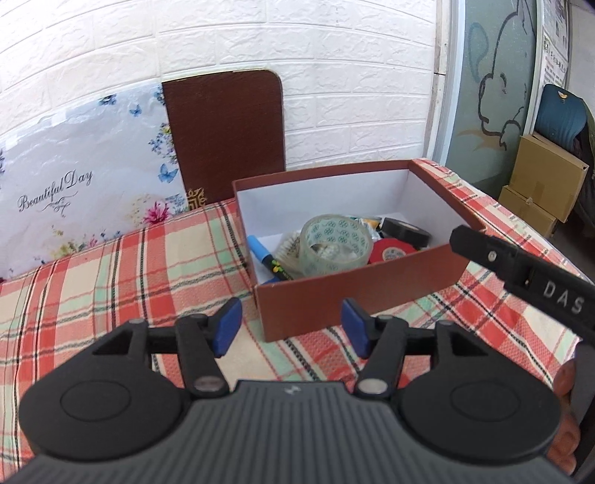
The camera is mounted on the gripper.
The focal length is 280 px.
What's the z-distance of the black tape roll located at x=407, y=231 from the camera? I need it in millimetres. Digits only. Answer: 352
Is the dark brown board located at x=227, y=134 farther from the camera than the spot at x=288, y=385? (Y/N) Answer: Y.
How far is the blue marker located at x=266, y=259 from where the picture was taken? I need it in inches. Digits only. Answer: 13.5
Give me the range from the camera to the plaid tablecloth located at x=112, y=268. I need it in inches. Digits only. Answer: 14.4
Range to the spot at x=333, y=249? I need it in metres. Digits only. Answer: 0.362
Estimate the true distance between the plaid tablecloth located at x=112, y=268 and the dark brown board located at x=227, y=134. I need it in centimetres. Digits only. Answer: 29.3
